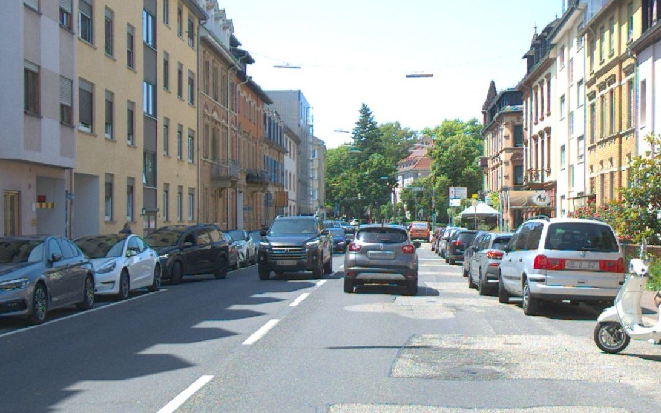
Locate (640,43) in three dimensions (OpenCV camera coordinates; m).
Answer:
(11.19, -5.62, 34.76)

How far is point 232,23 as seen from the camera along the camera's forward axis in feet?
202

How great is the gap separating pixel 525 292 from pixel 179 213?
3116 cm

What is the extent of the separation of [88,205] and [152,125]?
839 centimetres

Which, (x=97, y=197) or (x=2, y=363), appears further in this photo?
(x=97, y=197)

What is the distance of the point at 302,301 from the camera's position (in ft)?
66.1

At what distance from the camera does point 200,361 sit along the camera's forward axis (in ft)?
37.9

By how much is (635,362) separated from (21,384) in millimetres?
6874

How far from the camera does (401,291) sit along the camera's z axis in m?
24.1

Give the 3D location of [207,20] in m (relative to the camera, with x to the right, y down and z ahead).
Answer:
(-6.27, -9.08, 50.86)

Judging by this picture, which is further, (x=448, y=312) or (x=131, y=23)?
(x=131, y=23)

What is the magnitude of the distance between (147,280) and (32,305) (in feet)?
25.0

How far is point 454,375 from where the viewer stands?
10377 millimetres

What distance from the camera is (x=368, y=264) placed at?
72.3ft

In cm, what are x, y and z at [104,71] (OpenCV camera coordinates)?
(-776, -443, 3427)

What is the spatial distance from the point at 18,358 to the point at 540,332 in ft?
24.9

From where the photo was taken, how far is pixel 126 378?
10.5 meters

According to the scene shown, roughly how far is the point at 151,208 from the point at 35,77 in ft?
49.0

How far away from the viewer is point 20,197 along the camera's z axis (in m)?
26.7

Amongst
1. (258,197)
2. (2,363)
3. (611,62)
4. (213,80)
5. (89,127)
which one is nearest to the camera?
(2,363)

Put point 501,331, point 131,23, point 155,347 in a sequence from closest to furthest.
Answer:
point 155,347, point 501,331, point 131,23

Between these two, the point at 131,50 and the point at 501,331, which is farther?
the point at 131,50

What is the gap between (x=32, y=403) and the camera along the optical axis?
30.0 feet
